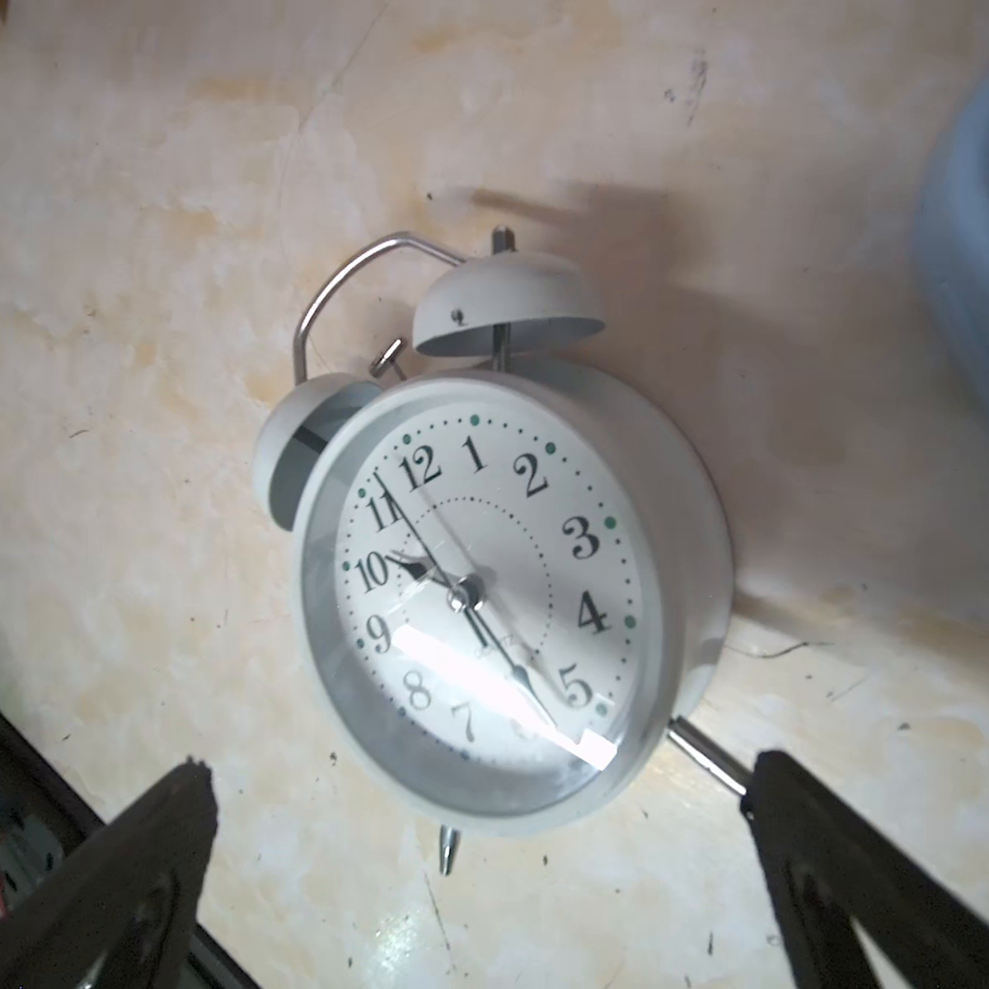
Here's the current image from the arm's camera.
How much further along its pointing direction must the tool tip go to reach the level of the face-up alarm clock located at column 480, row 591? Round it. Answer in a sentence.
Answer:
Along the gripper's pointing direction, the face-up alarm clock located at column 480, row 591 lies ahead of the fingertips by 5 cm.
